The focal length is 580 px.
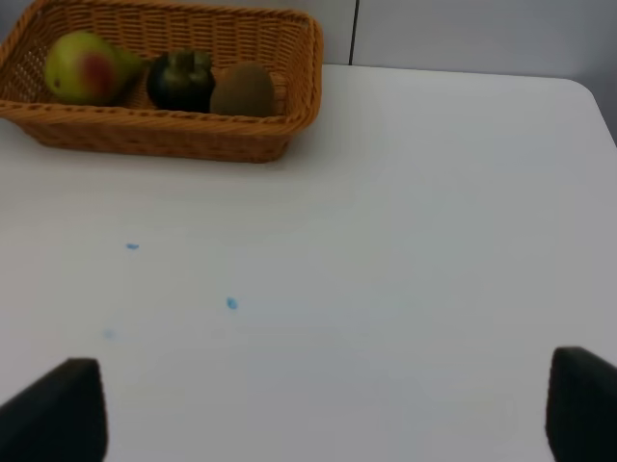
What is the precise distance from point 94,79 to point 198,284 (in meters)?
0.23

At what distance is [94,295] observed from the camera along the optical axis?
472mm

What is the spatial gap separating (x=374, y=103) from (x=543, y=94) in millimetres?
207

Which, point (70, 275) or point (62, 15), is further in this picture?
point (62, 15)

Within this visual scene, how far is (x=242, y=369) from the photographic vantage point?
17.00 inches

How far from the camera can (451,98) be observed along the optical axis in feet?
2.26

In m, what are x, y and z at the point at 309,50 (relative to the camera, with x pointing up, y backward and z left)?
(0.192, -0.602, -0.003)

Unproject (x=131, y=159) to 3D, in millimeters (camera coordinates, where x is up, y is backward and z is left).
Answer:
(77, -588, 176)

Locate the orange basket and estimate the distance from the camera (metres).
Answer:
(164, 135), 0.543 metres

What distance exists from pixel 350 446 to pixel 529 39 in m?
0.52

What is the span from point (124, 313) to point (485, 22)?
50.6 cm

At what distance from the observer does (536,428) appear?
0.41 meters

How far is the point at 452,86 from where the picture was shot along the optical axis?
710 mm

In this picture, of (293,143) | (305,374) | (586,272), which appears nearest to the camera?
(305,374)

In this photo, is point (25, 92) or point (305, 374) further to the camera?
point (25, 92)

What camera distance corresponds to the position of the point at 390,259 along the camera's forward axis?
51.3 cm

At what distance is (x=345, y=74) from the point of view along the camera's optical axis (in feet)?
2.35

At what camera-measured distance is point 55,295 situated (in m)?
0.47
